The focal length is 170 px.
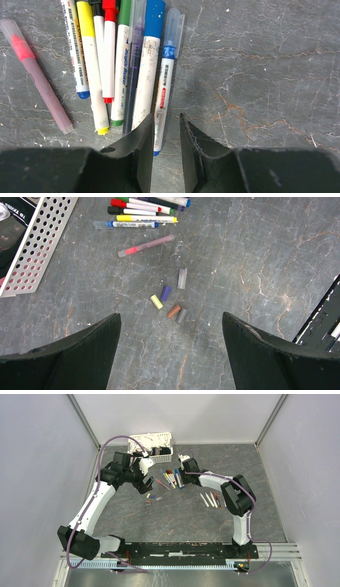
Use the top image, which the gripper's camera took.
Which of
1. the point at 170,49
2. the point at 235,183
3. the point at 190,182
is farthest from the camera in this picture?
the point at 170,49

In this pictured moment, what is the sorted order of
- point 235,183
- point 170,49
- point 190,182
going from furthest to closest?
1. point 170,49
2. point 190,182
3. point 235,183

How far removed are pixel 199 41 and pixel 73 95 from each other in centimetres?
13.4

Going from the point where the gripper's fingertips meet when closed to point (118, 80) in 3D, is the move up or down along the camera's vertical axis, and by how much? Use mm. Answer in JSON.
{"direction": "up", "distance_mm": 32}

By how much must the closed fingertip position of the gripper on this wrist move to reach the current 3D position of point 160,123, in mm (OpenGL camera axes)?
(-6, -7, -9)

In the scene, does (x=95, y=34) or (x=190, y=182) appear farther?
(x=95, y=34)

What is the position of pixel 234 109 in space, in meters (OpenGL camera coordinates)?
(0.062, -0.012, -0.164)

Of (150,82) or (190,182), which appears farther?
(150,82)

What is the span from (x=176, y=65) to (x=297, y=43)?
0.109 metres

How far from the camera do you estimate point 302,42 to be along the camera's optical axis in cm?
15.2

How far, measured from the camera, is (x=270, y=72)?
15.7cm

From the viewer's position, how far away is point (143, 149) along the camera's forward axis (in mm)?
80

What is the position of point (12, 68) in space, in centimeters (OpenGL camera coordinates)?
(-15.8, 2.9, -17.4)

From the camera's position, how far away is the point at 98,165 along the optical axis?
39 mm

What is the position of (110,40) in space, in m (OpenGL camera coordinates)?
(-0.052, 0.051, -0.154)

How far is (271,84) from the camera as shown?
0.158m

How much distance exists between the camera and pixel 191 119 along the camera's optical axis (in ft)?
0.551

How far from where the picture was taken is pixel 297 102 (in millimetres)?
159

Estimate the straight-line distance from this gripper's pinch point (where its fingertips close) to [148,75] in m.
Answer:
0.039

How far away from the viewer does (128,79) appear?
0.530 feet

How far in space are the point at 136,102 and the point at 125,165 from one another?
0.112 m

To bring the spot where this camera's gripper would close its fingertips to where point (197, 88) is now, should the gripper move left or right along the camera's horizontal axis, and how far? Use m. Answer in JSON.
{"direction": "right", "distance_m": 0.028}

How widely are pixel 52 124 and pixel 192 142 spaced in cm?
16.3

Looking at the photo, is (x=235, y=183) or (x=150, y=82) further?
(x=150, y=82)

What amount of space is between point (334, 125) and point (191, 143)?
163mm

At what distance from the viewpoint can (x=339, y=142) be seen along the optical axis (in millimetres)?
161

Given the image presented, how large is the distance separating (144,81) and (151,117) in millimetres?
37
